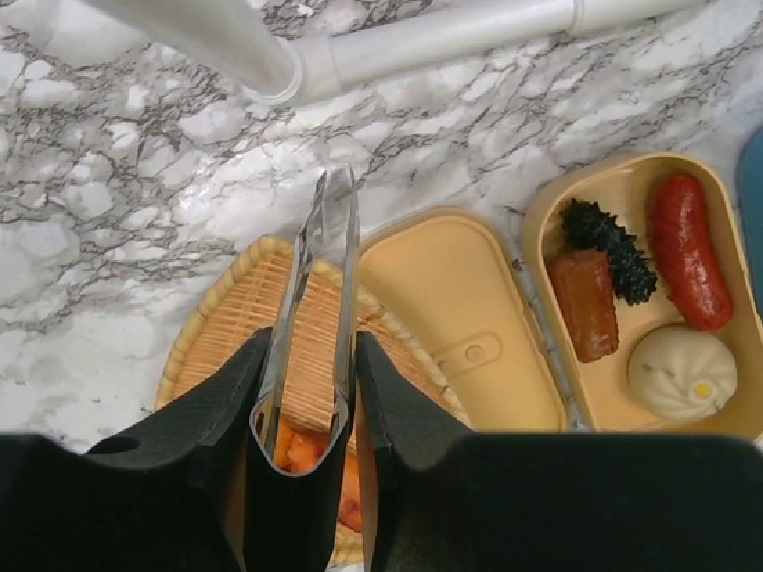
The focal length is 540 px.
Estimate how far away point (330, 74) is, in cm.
28.7
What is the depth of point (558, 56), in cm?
30.7
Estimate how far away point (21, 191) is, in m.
0.342
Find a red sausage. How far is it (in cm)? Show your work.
Position in the image: (687, 266)
Edge pixels: (667, 179), (705, 330)
Apparent size = √((705 − 667)² + (330 − 179)²) = 156 px
Physical size ≈ 9.1 cm
Depth = focal length × physical size / apparent size = 540 × 9.1 / 156 = 31.5 cm
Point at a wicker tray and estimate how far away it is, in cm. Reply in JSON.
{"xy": [241, 305], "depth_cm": 32.8}
